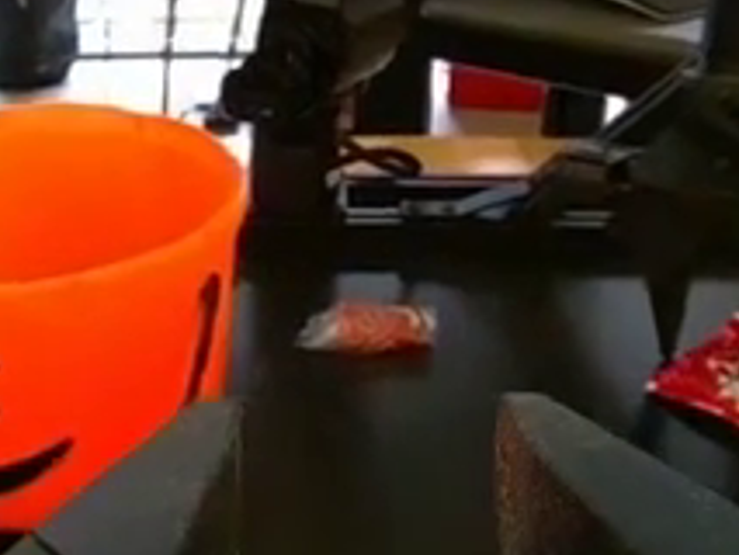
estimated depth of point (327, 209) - 26.9 in
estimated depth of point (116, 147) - 19.9 in
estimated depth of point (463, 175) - 29.7 in
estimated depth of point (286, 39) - 24.5 in
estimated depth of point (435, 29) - 37.2 in
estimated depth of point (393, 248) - 27.0 in
